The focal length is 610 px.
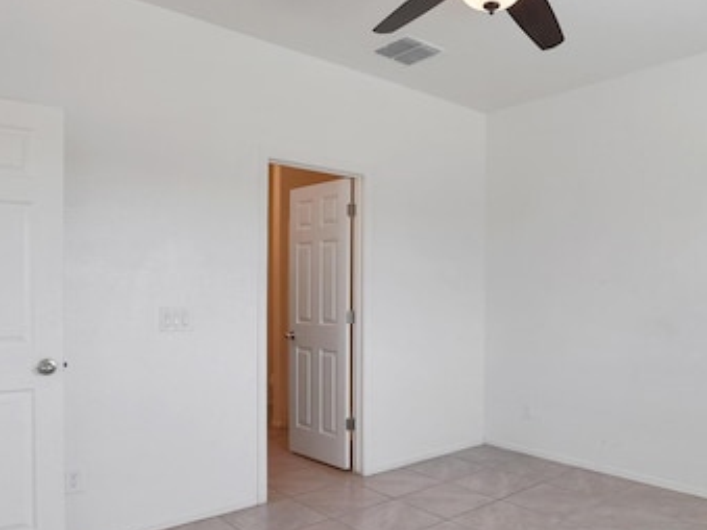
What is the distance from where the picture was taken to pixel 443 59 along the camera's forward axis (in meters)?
3.89

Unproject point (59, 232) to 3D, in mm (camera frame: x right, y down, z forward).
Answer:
(-1260, -130, 2918)

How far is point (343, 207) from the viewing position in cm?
436

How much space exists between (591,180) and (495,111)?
3.63 ft

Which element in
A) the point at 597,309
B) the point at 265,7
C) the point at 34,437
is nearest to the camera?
the point at 34,437

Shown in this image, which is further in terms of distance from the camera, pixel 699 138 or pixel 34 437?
pixel 699 138

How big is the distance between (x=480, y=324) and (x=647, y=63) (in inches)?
89.6

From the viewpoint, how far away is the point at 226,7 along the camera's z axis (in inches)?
134

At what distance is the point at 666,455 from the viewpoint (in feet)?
11.9

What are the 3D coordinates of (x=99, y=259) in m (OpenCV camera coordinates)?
(-1.23, -0.01, 3.25)

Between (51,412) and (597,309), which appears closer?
(51,412)

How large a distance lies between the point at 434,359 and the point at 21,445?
2.70 metres

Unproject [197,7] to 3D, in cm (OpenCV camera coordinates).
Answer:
(-78, -133, 342)

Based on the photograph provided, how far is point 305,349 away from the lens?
15.6ft

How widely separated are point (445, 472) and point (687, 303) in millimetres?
1987

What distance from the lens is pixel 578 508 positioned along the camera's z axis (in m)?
3.37

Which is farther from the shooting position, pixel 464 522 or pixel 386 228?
pixel 386 228

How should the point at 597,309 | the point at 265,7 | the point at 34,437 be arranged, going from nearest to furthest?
the point at 34,437
the point at 265,7
the point at 597,309

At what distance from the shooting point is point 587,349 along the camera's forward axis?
4.15m

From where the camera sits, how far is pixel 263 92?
3805 millimetres

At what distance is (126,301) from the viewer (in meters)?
3.31

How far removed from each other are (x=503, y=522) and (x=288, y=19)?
9.84ft

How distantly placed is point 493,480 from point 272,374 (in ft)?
9.42
